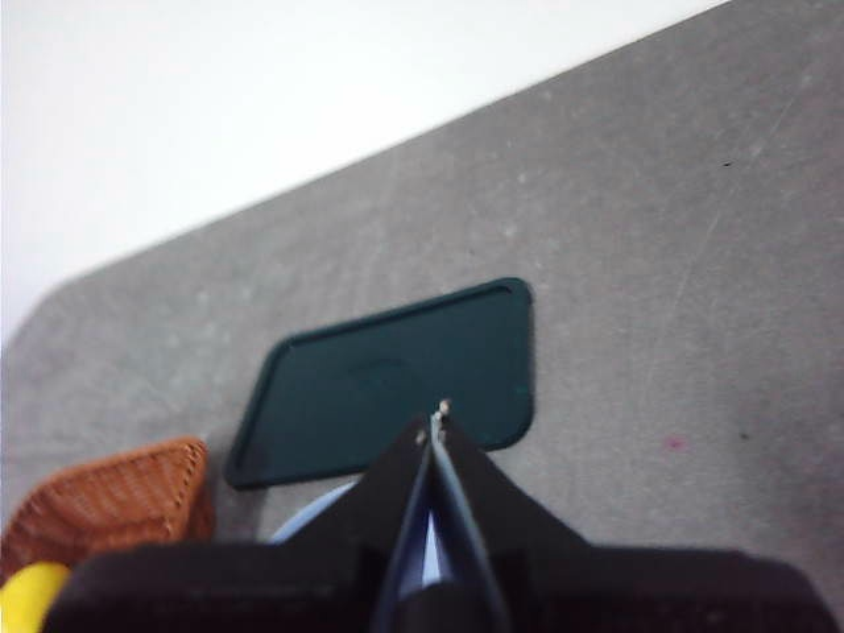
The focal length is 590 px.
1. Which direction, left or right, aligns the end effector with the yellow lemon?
Left.
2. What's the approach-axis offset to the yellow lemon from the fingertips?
Approx. 20.4 centimeters.
